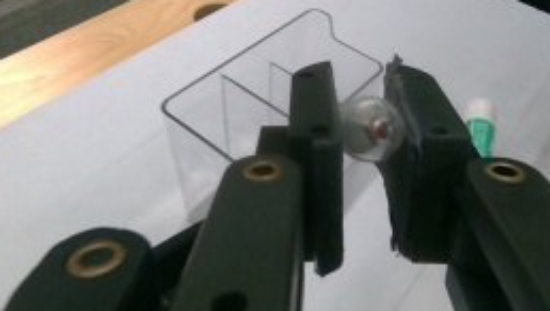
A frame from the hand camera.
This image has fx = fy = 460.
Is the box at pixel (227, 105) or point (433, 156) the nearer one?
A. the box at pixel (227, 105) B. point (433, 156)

B

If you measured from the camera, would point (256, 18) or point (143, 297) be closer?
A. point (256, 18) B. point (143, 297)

B

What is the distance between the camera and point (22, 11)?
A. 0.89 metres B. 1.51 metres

B

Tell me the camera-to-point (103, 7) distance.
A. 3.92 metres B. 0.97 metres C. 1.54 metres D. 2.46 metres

C

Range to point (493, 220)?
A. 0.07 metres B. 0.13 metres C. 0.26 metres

A

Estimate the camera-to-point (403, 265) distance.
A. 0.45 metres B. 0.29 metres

B

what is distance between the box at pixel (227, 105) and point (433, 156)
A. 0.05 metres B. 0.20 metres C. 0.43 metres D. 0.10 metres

B

